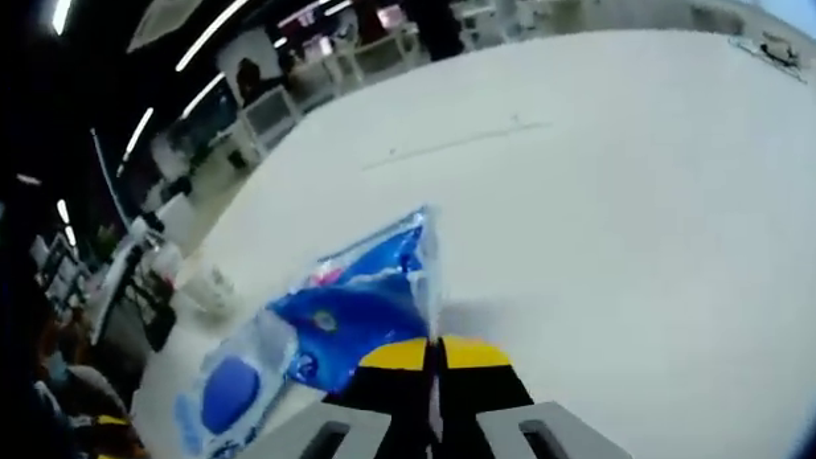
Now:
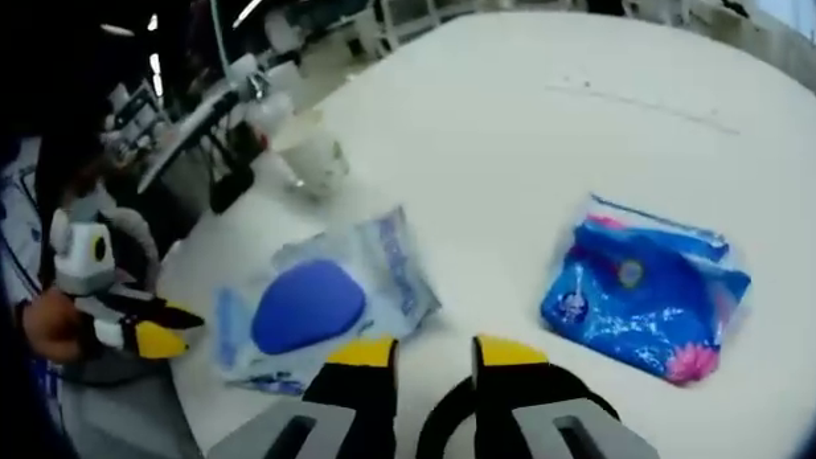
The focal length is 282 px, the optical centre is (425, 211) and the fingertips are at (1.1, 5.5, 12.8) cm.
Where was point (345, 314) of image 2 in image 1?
[249, 388]
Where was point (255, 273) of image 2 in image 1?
[194, 380]
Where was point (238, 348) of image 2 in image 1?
[199, 436]
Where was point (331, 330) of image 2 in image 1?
[245, 402]
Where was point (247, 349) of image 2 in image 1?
[205, 435]
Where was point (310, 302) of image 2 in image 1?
[229, 387]
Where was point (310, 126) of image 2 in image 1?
[195, 263]
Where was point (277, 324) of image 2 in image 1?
[215, 410]
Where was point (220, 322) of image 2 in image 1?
[181, 422]
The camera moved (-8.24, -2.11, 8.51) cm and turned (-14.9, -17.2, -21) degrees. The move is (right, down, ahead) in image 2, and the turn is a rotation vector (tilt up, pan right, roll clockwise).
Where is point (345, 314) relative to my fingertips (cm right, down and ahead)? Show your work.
Match in image 1: (249, 388)
Lens distortion: too large to triangulate
Depth by eye ~ 17.6 cm
Right of the camera ~ -5.4 cm
Down from the camera ~ 6.9 cm
From the fingertips = (right, down, depth) - fingertips = (-5.4, 6.9, 17.6) - (1.1, 5.5, 12.8) = (-6.5, 1.4, 4.8) cm
Between the fingers? no
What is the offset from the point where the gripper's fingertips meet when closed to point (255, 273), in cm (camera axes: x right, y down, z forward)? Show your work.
Match in image 1: (194, 380)
Lens distortion: too large to triangulate
Depth by eye ~ 23.2 cm
Right of the camera ~ -16.4 cm
Down from the camera ~ 6.0 cm
From the fingertips = (right, down, depth) - fingertips = (-16.4, 6.0, 23.2) - (1.1, 5.5, 12.8) = (-17.5, 0.5, 10.4) cm
Between the fingers? no
